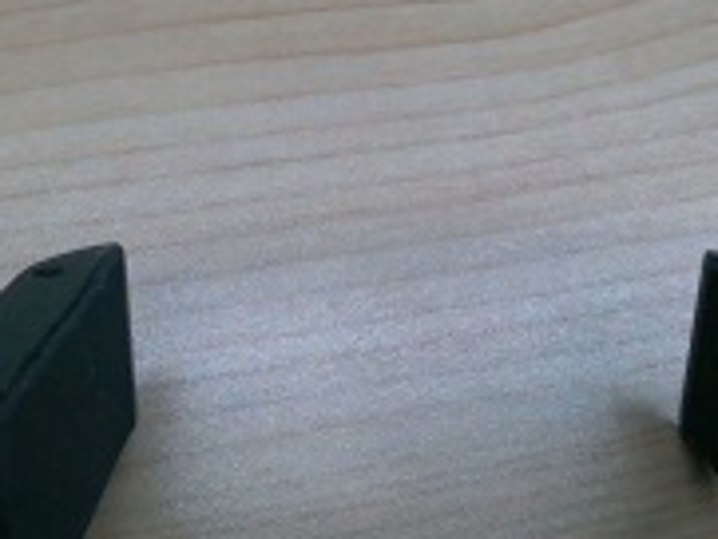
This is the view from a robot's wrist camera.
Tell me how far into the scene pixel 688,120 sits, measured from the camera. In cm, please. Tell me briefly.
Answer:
From where the picture was taken, pixel 688,120 is about 13.8 centimetres away.
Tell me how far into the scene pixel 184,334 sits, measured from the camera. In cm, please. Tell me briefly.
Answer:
From where the picture was taken, pixel 184,334 is about 11.6 centimetres away.
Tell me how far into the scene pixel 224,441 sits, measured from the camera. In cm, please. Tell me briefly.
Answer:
From where the picture was taken, pixel 224,441 is about 11.0 centimetres away.
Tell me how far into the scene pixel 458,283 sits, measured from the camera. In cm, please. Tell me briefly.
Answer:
From where the picture was taken, pixel 458,283 is about 12.2 centimetres away.
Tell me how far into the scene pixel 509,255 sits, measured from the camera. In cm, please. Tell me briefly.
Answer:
From where the picture was taken, pixel 509,255 is about 12.5 centimetres away.
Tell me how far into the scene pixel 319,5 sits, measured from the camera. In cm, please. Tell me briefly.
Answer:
From where the picture was taken, pixel 319,5 is about 14.4 centimetres away.
